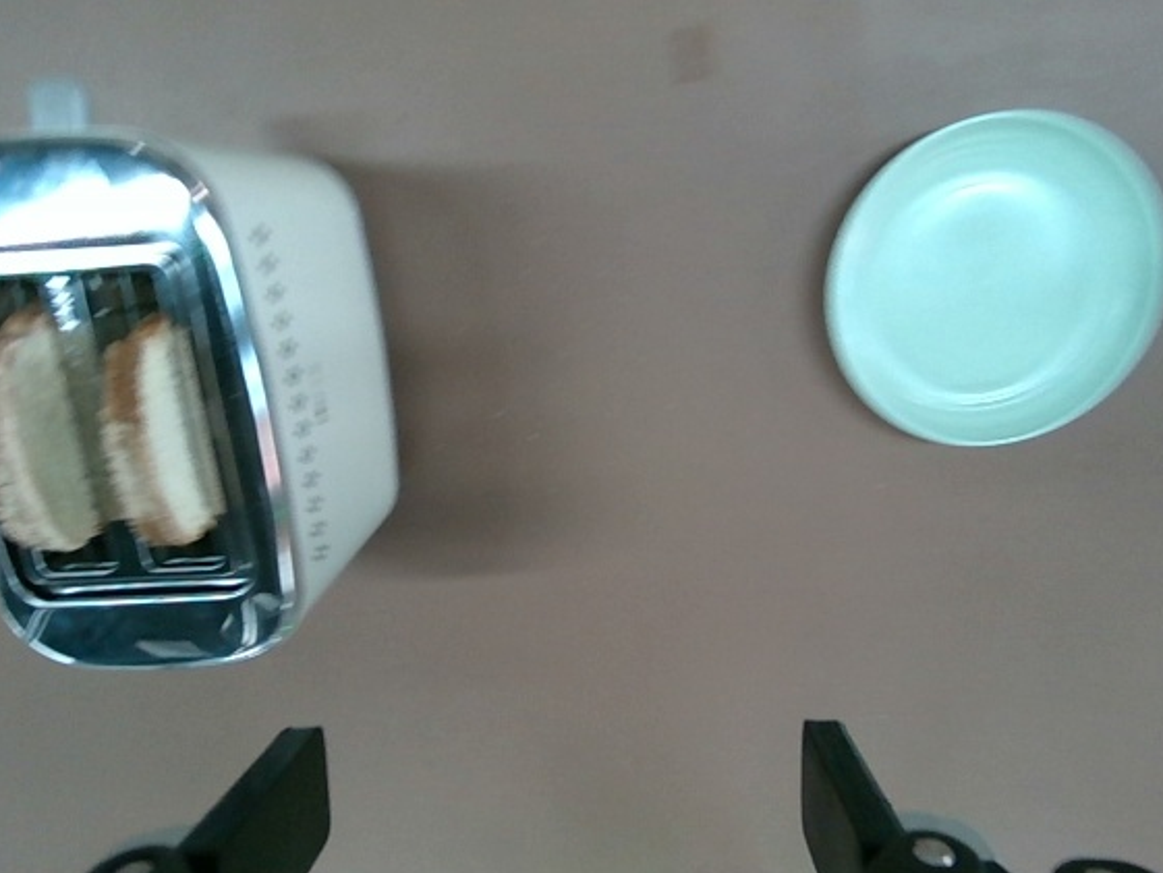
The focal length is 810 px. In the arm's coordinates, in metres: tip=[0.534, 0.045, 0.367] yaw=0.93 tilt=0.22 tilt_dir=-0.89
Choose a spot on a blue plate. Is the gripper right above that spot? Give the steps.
Blue plate: pixel (998, 283)
Where the gripper would land: (634, 363)
Offset right in the image ≈ 0.227 m
Offset up in the image ≈ 0.050 m
Image right, in the arm's axes = (cos(yaw), sin(yaw)) = (cos(0.93), sin(0.93)) = (0.598, 0.802)
Image up, in the arm's axes = (-sin(yaw), cos(yaw)) = (-0.802, 0.598)
Move = offset right * image right + offset up * image up = 0.227 * (0.598, 0.802) + 0.050 * (-0.802, 0.598) = (0.096, 0.212) m
Goal = tip + move = (0.534, 0.045) + (0.096, 0.212) = (0.630, 0.257) m
Distance to move = sqrt(0.096^2 + 0.212^2) = 0.233 m
Lined up (within 0.02 m)? 0.233 >= 0.02, so no
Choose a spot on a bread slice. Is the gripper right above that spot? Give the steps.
Bread slice: pixel (25, 448)
Where the gripper would land: (634, 363)
Offset right in the image ≈ -0.242 m
Offset up in the image ≈ 0.012 m, ignoring height (the point only appears below the landing spot because of the viewpoint)
Image right, in the arm's axes = (cos(yaw), sin(yaw)) = (cos(0.93), sin(0.93)) = (0.598, 0.802)
Image up, in the arm's axes = (-sin(yaw), cos(yaw)) = (-0.802, 0.598)
Move = offset right * image right + offset up * image up = -0.242 * (0.598, 0.802) + 0.012 * (-0.802, 0.598) = (-0.154, -0.187) m
Goal = tip + move = (0.534, 0.045) + (-0.154, -0.187) = (0.380, -0.142) m
Distance to move = sqrt((-0.154)^2 + (-0.187)^2) = 0.242 m
Lined up (within 0.02 m)? 0.242 >= 0.02, so no
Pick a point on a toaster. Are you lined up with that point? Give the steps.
Toaster: pixel (96, 231)
Where the gripper would land: (634, 363)
Offset right in the image ≈ -0.215 m
Offset up in the image ≈ 0.096 m
Image right, in the arm's axes = (cos(yaw), sin(yaw)) = (cos(0.93), sin(0.93)) = (0.598, 0.802)
Image up, in the arm's axes = (-sin(yaw), cos(yaw)) = (-0.802, 0.598)
Move = offset right * image right + offset up * image up = -0.215 * (0.598, 0.802) + 0.096 * (-0.802, 0.598) = (-0.206, -0.115) m
Goal = tip + move = (0.534, 0.045) + (-0.206, -0.115) = (0.328, -0.070) m
Distance to move = sqrt((-0.206)^2 + (-0.115)^2) = 0.236 m
Lined up (within 0.02 m)? 0.236 >= 0.02, so no
